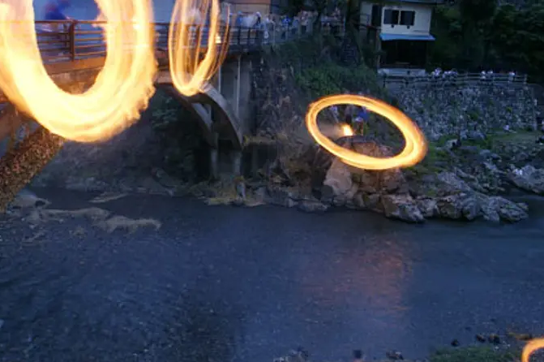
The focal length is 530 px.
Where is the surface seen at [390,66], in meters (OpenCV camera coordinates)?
(8.68, -8.46, 38.87)

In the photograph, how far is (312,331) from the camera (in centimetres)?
1416

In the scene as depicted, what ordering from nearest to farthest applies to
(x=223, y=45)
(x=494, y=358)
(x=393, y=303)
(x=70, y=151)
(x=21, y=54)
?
(x=21, y=54), (x=494, y=358), (x=393, y=303), (x=223, y=45), (x=70, y=151)

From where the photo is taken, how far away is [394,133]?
100 ft

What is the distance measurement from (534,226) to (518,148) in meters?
11.1

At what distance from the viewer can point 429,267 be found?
1818cm

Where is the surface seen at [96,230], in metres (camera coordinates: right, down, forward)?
(-6.55, 1.79, 19.67)

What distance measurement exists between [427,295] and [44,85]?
12.2 m

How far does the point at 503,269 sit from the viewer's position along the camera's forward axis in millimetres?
18232

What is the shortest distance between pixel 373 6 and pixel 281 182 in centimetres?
2092

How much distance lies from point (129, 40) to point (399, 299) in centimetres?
1070

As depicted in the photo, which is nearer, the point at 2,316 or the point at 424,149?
the point at 2,316

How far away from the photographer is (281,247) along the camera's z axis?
19357 millimetres

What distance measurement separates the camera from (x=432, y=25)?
39.9 metres

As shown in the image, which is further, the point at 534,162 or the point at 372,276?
the point at 534,162

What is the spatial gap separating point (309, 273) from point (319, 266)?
0.70 meters

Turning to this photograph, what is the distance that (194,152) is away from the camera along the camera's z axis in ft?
84.9

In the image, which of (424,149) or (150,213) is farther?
(424,149)

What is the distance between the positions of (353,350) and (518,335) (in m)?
4.50

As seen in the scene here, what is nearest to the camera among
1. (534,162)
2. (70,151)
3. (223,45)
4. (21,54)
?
(21,54)

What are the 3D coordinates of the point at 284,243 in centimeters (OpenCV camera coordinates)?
(42, 223, 1973)

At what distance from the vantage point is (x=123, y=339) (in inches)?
526

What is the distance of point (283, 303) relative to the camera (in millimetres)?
15519
